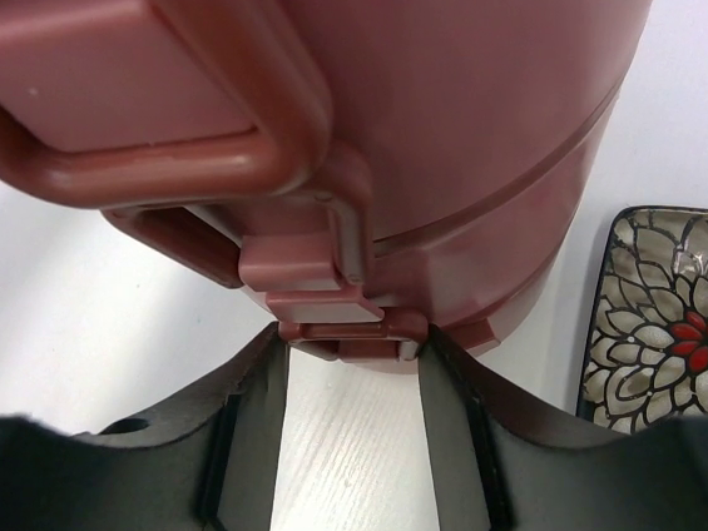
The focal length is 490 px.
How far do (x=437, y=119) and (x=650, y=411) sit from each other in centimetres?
19.3

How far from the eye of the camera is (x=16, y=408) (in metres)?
0.295

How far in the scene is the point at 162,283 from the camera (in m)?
0.304

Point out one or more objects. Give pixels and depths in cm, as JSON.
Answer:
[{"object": "black flower-patterned plate", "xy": [679, 316], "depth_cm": 21.6}, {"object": "lunch box", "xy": [454, 117], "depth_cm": 7.5}]

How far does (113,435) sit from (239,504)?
26 millimetres

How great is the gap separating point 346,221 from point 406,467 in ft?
0.612

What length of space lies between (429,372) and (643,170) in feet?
0.679

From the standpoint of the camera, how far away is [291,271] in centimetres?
8.9

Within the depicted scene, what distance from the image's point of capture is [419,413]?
237 millimetres

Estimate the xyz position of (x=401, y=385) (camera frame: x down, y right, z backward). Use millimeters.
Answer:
(60, 24, -244)

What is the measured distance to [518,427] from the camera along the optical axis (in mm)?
74

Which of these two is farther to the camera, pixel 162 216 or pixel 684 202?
pixel 684 202

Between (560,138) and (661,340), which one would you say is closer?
(560,138)

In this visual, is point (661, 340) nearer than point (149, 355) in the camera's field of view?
Yes

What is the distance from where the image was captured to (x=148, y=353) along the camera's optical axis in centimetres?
28.7

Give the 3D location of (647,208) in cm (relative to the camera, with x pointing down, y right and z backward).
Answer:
(-2.6, 13.4, -22.1)

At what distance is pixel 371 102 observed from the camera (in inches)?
2.62

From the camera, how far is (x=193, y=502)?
61 mm
